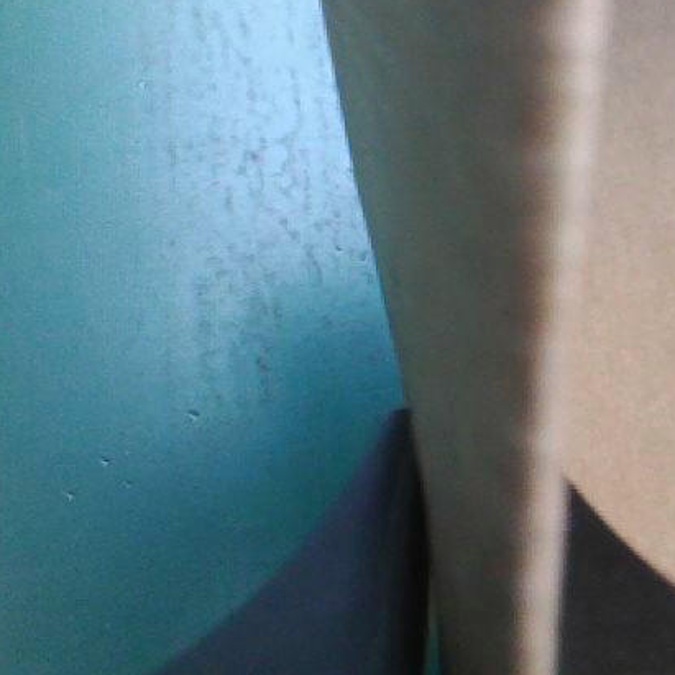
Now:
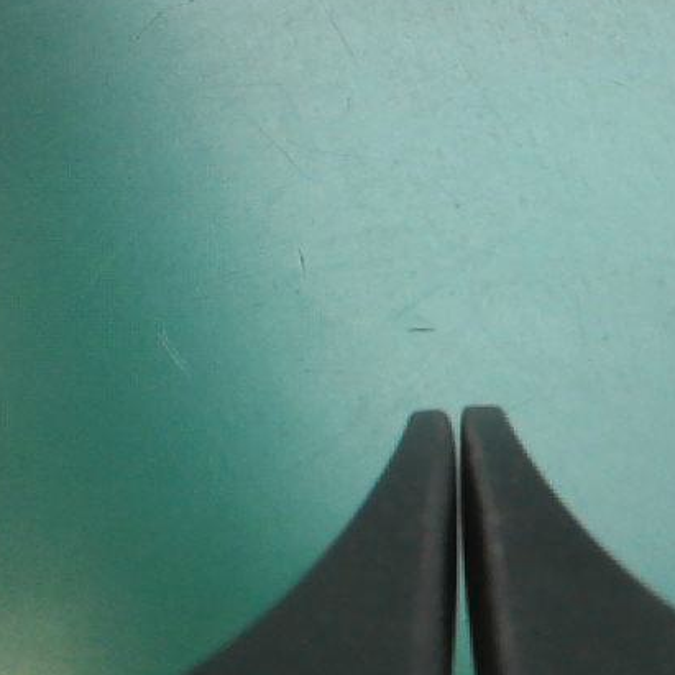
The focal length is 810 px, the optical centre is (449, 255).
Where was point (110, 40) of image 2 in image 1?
out of view
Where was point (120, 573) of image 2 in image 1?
out of view
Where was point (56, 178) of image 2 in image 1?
out of view
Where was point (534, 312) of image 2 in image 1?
out of view
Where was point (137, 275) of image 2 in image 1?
out of view
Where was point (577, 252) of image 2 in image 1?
out of view
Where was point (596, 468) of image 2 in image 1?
out of view
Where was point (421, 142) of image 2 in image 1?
out of view
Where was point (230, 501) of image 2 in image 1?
out of view
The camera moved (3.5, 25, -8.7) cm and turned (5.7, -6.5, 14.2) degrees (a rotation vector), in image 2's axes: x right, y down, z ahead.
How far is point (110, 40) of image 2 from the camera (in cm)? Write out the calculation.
Same point in image 1: out of view, so can't triangulate
Estimated depth ≈ 33.4 cm
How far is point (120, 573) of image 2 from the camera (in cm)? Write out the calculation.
Same point in image 1: out of view, so can't triangulate
Estimated depth ≈ 26.2 cm
